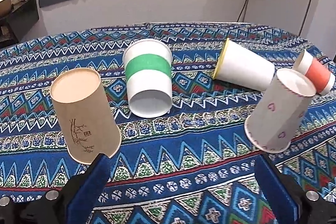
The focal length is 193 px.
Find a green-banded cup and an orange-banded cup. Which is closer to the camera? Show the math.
Green-banded cup: pixel (148, 83), depth ≈ 21.5 cm
Orange-banded cup: pixel (316, 73), depth ≈ 31.0 cm
Comparison: 21.5 < 31.0
Answer: green-banded cup
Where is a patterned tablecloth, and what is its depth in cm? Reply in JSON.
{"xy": [182, 181], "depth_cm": 18.8}
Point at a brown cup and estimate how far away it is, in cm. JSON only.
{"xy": [85, 115], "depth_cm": 15.1}
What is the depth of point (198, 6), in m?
1.01
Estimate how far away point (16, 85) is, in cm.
26.1
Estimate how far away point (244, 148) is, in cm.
22.8
